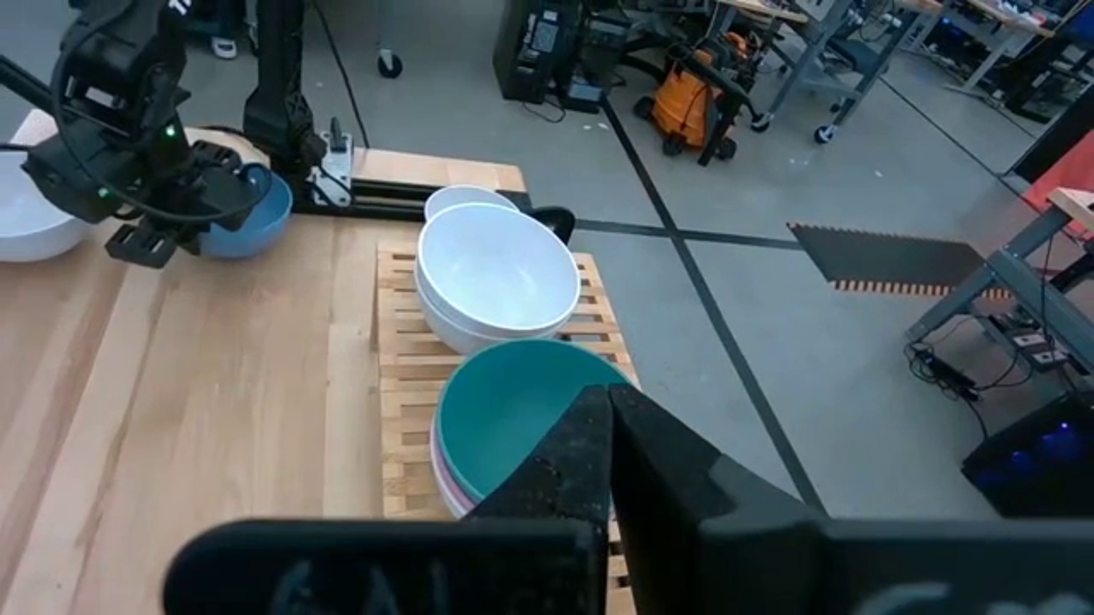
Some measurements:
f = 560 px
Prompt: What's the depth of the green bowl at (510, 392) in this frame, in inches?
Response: 16.6 inches

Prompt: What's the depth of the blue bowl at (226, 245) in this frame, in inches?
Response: 26.4 inches

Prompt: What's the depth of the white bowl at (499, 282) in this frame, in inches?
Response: 21.3 inches

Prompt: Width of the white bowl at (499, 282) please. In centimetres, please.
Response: 14.6 centimetres

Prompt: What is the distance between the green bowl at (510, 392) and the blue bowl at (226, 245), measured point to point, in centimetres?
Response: 46.0 centimetres

